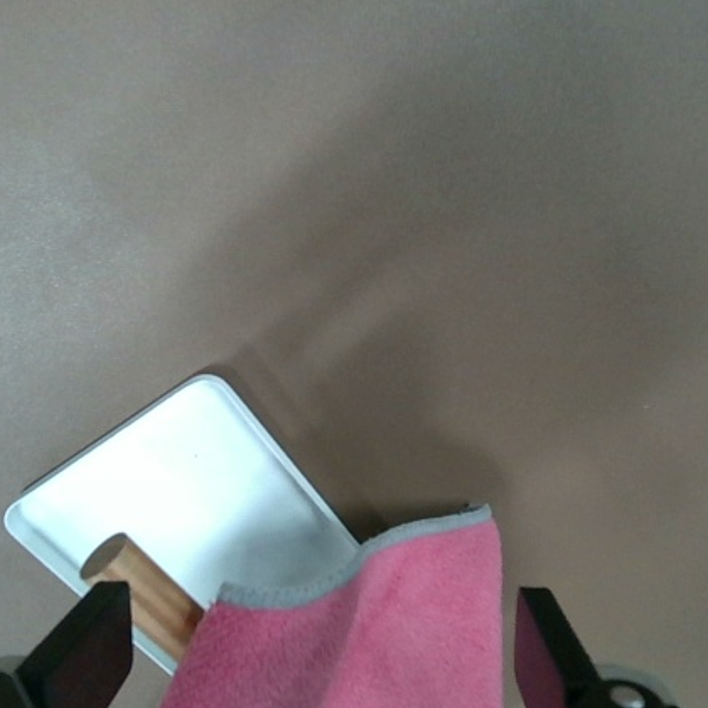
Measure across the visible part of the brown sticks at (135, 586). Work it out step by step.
Actual size ≈ 3.5 cm
Edge pixels: (96, 549), (190, 638)
Apparent size = √((190 - 96)² + (638 - 549)²) = 129 px
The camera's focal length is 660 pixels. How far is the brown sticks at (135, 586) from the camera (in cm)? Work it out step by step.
Depth = focal length × actual size / apparent size = 660 × 3.5 / 129 = 17.9 cm
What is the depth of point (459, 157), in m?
0.243
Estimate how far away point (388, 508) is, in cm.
29.4
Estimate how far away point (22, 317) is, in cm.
23.8
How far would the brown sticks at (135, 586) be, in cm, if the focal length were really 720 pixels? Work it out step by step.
Depth = focal length × actual size / apparent size = 720 × 3.5 / 129 = 19.5 cm
